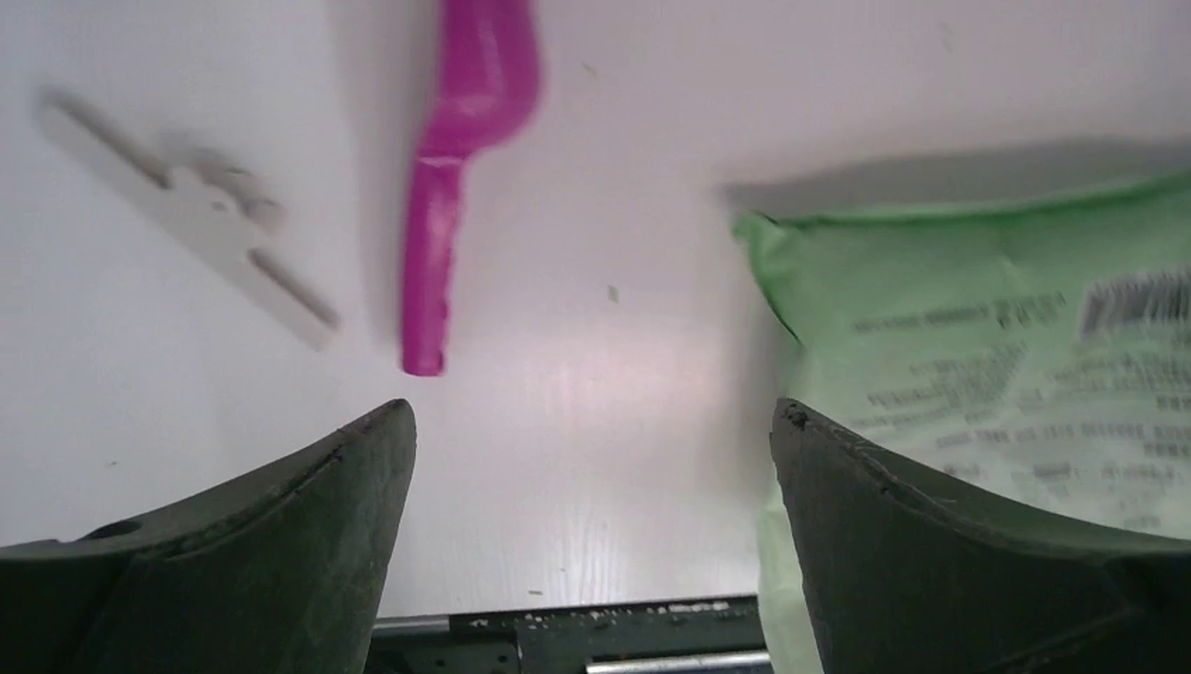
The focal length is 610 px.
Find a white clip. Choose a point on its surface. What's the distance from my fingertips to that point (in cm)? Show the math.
Where the fingertips would meet: at (592, 411), depth ≈ 14.9 cm
White clip: at (216, 223), depth ≈ 27.2 cm
Ahead = object depth - fingertip depth = 27.2 - 14.9 = 12.3 cm
Right of the fingertips ≈ -17.2 cm
Down from the fingertips ≈ -7.0 cm
Distance = sqrt(ahead^2 + right^2 + down^2) = sqrt(12.3^2 + (-17.2)^2 + (-7.0)^2) = 22.3 cm
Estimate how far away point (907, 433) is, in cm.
30.0
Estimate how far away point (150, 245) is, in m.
0.286
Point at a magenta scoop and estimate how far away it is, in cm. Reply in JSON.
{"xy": [485, 97], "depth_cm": 22.6}
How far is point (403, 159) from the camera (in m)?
0.279
